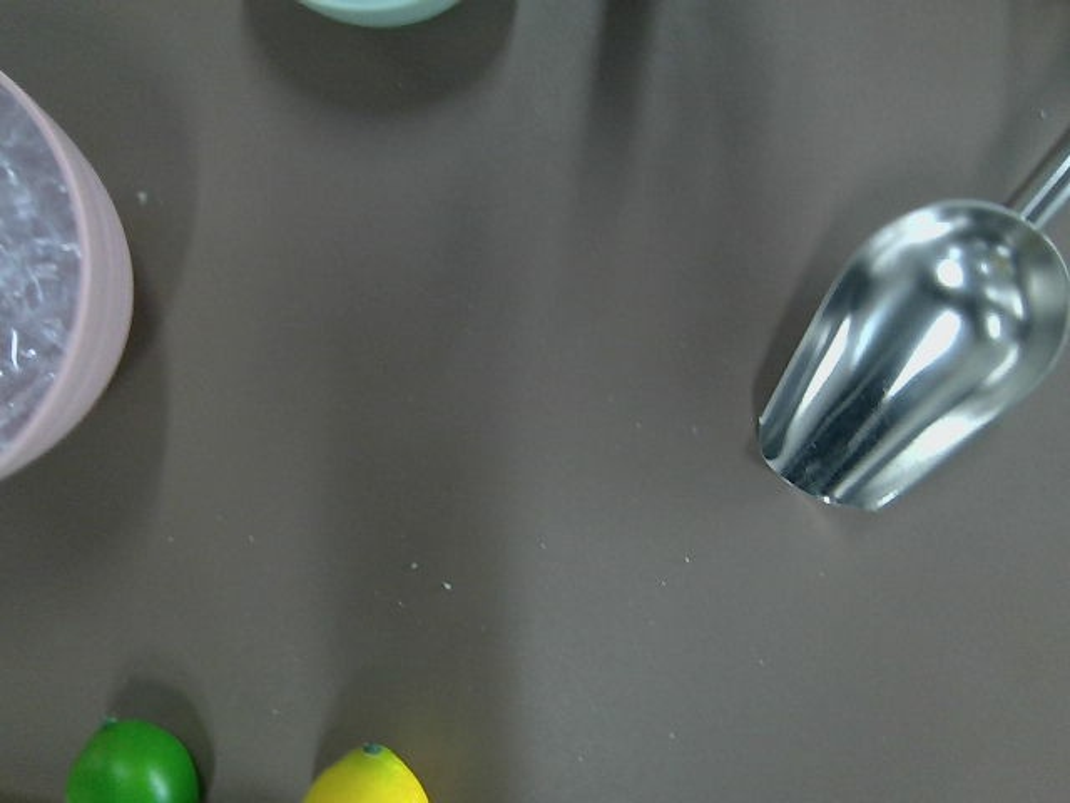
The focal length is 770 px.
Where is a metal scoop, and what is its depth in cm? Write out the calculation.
Location: (942, 322)
Edge pixels: (870, 239), (1006, 409)
Span in the image = √((1006 − 870)² + (409 − 239)²) = 218 px
Physical span ≈ 9.8 cm
Depth = focal length × physical span / span in the image = 770 × 9.8 / 218 = 34.6 cm
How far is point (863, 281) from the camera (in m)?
0.343
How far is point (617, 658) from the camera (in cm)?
38.2
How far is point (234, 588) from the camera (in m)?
0.387
